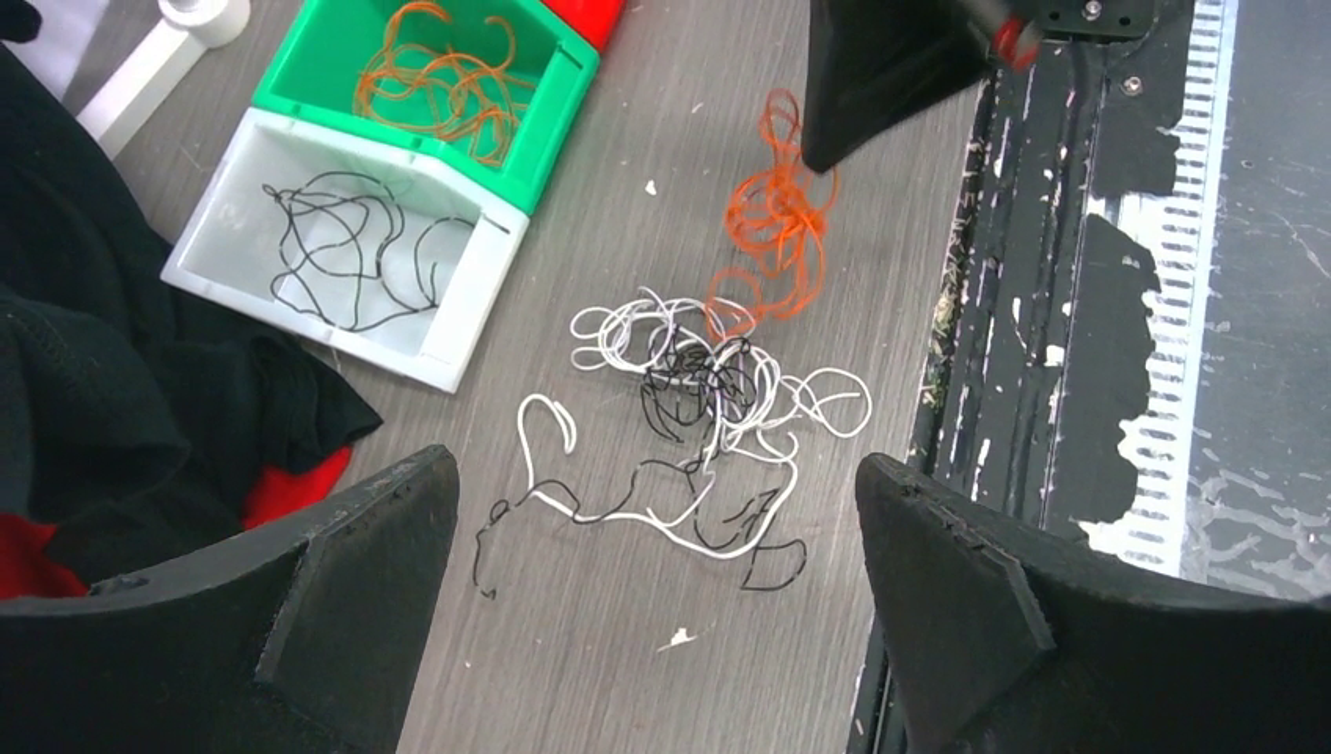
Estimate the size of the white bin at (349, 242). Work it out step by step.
Real size ≈ 18.6 cm
Opposite edges: (209, 184), (493, 298)
Size in pixels = √((493 - 209)² + (298 - 184)²) = 306 px
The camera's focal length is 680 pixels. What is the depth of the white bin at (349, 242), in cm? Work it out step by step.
Distance = focal length × real size / size in pixels = 680 × 18.6 / 306 = 41.3 cm
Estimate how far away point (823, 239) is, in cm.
42.1
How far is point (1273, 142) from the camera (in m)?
0.387
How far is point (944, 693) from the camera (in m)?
0.102
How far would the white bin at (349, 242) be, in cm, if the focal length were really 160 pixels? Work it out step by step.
Distance = focal length × real size / size in pixels = 160 × 18.6 / 306 = 9.7 cm
